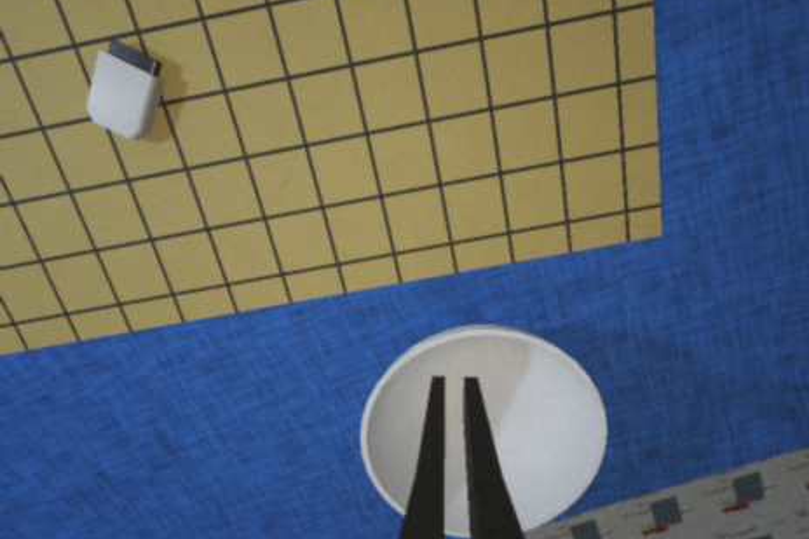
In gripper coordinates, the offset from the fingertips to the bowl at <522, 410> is 4.8 centimeters right, 6.6 centimeters down and 8.5 centimeters forward.
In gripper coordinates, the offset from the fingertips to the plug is 17.0 centimeters left, 13.1 centimeters up and 6.9 centimeters forward.
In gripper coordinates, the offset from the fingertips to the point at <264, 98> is 10.4 centimeters left, 13.0 centimeters up and 7.9 centimeters forward.
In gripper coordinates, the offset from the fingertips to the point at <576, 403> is 7.4 centimeters right, 4.5 centimeters down and 6.1 centimeters forward.
